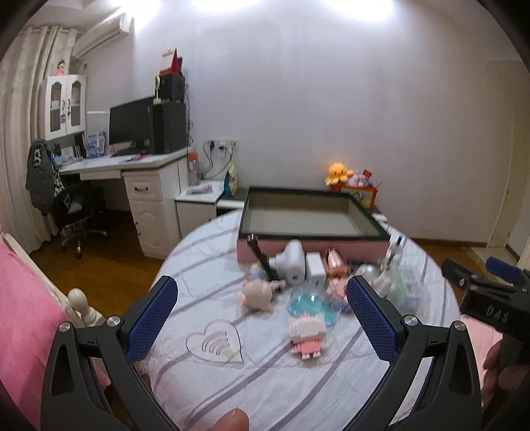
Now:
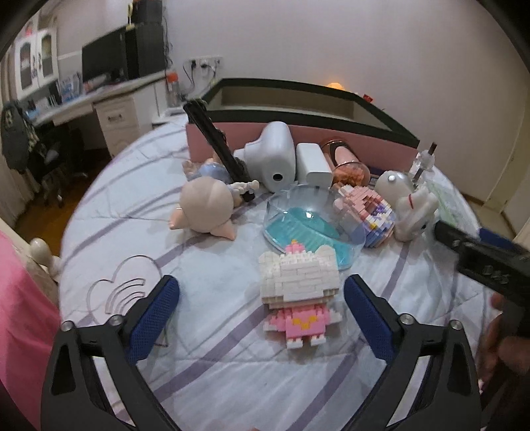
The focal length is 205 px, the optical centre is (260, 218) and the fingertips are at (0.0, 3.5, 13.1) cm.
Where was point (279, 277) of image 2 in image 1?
[298, 327]
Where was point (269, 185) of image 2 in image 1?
[290, 282]
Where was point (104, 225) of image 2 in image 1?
[189, 302]
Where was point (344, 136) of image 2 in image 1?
[336, 245]
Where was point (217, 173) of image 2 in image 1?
[261, 275]
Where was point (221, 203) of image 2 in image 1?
[267, 294]
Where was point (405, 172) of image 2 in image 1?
[378, 261]
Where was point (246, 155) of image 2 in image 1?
[276, 263]
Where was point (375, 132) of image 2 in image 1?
[356, 239]
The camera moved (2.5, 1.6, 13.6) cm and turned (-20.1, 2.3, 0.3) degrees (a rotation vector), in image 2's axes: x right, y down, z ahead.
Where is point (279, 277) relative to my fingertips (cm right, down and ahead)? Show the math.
In image 1: (298, 327)
Lens distortion: too large to triangulate
Depth by eye ≈ 9.7 cm
Right of the camera = (x - centre x) · depth / focal length = (279 - 260) · 9.7 / 205 = 0.9 cm
Down from the camera = (y - centre y) · depth / focal length = (277 - 218) · 9.7 / 205 = 2.8 cm
From the fingertips = (right, down, depth) - fingertips = (0.9, 2.8, 9.7) - (0.0, 3.5, 13.1) = (0.9, -0.7, -3.4) cm
Would the fingertips close on that exact spot? maybe
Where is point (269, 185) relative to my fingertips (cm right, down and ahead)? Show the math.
In image 1: (290, 282)
Lens distortion: too large to triangulate
Depth by eye ≈ 17.5 cm
Right of the camera = (x - centre x) · depth / focal length = (269 - 260) · 17.5 / 205 = 0.8 cm
Down from the camera = (y - centre y) · depth / focal length = (185 - 218) · 17.5 / 205 = -2.8 cm
From the fingertips = (right, down, depth) - fingertips = (0.8, -2.8, 17.5) - (0.0, 3.5, 13.1) = (0.8, -6.3, 4.4) cm
Would the fingertips close on that exact spot? no
